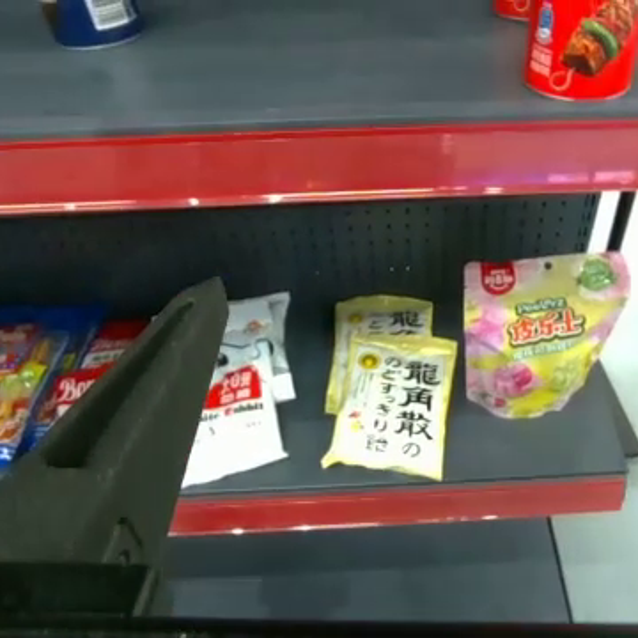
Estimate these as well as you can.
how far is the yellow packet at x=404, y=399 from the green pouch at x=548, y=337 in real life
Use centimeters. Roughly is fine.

approx 18 cm

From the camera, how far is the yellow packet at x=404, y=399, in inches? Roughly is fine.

Roughly 27 in from the viewpoint.

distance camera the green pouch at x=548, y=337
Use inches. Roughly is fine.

The depth is 25 in.

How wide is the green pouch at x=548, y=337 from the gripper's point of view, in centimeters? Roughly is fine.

Close to 16 cm.

